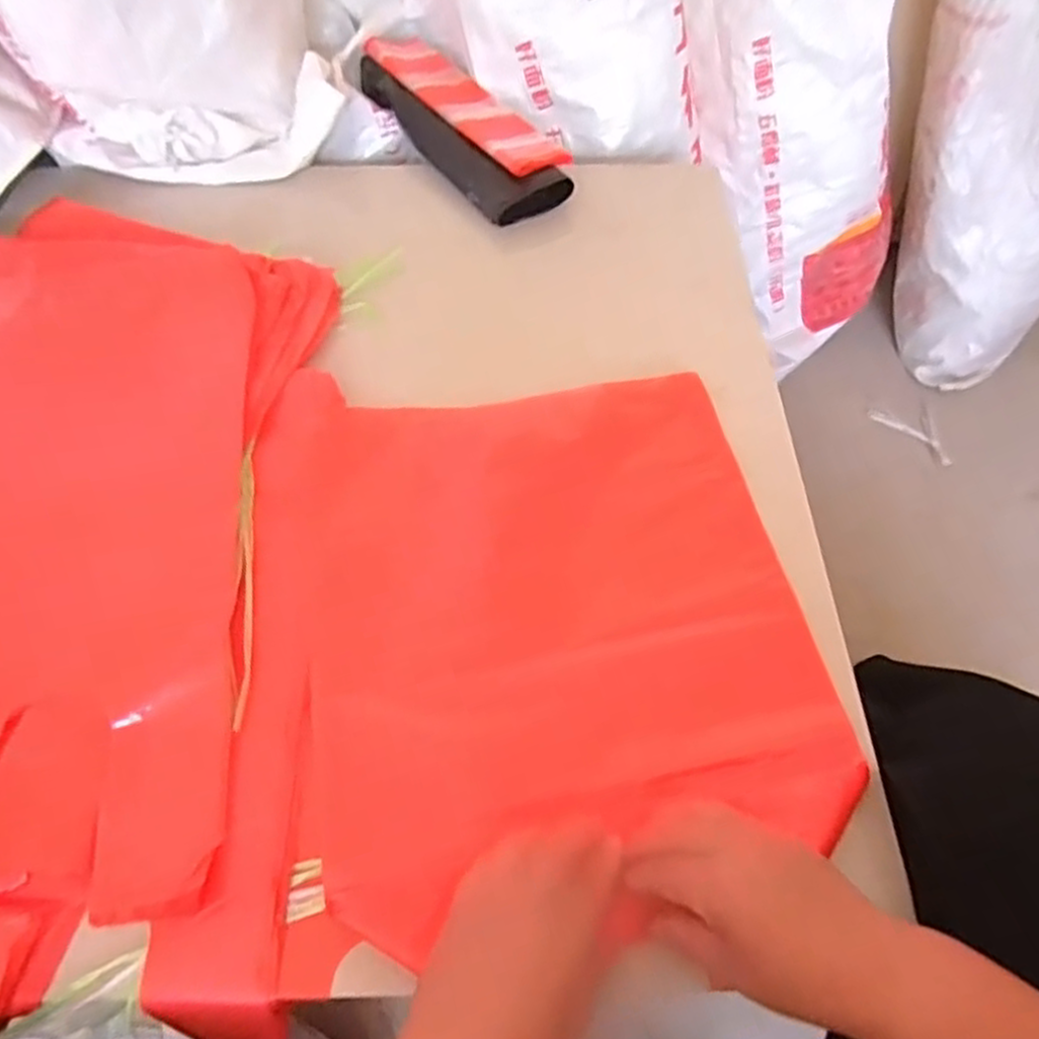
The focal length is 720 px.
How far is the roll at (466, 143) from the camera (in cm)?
80.7
